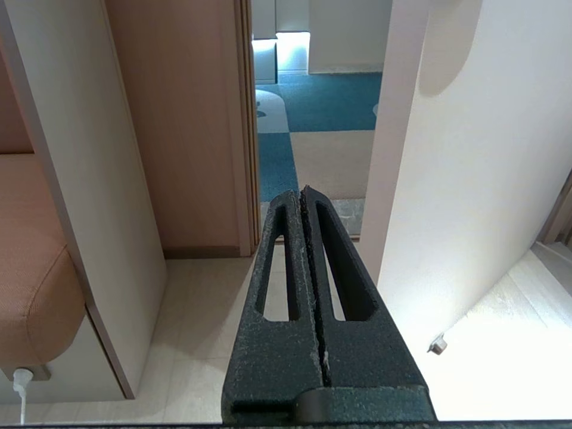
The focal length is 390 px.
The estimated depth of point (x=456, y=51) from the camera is 44.8 cm.
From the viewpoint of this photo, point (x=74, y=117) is 65.8 cm away.
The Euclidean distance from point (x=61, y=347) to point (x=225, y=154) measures 63.3 cm.
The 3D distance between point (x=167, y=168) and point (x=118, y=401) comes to 61.1 cm.
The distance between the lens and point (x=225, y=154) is 108.0 cm.
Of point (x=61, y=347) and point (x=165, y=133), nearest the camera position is point (x=61, y=347).
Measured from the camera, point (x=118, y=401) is 86.8 cm away.
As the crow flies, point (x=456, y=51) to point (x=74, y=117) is 59.9 cm.
